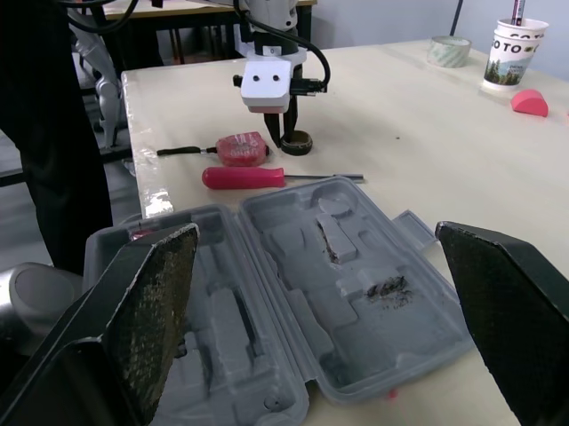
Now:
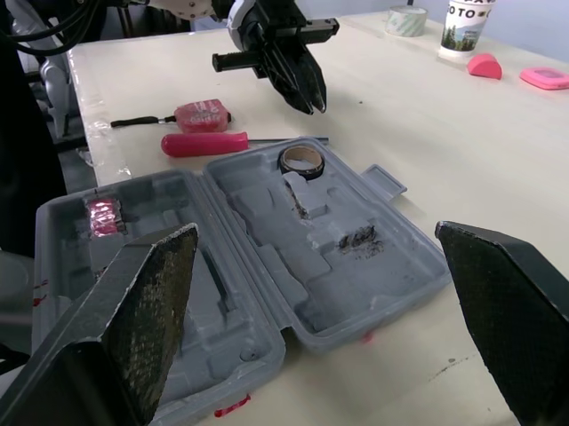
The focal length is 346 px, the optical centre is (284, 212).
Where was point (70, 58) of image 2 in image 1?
[124, 83]
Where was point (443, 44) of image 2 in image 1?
[486, 78]
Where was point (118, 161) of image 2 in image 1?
[162, 191]
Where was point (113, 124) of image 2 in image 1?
[159, 153]
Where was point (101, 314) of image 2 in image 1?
on the gripper
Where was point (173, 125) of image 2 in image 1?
[214, 156]
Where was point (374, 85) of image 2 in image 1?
[412, 120]
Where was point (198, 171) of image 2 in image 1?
[235, 208]
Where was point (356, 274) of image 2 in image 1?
[383, 326]
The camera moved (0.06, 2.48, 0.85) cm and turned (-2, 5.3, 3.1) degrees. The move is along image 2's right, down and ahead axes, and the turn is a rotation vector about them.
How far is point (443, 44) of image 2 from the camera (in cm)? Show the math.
Match in image 1: (486, 78)
Lens distortion: small
Corrected for the turn = (486, 78) rotated by (2, -5.3, -3.1) degrees = (440, 61)
Parallax in y = 61 - 44 = 17 px
Pixels from centre = 61 - 212 = -151 px
Depth = (focal length × move down - pixels from centre × move ahead) / parallax = (346 × 2.48 - (-151) × 0.85) / 17 = (858.08 - (-128.35)) / 17 = 986.43 / 17 = 58.0 cm
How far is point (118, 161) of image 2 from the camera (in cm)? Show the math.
Match in image 1: (162, 191)
Lens distortion: small
Corrected for the turn = (162, 191) rotated by (2, -5.3, -3.1) degrees = (123, 186)
Parallax in y = 186 - 161 = 25 px
Pixels from centre = 186 - 212 = -26 px
Depth = (focal length × move down - pixels from centre × move ahead) / parallax = (346 × 2.48 - (-26) × 0.85) / 25 = (858.08 - (-22.1)) / 25 = 880.18 / 25 = 35.2 cm
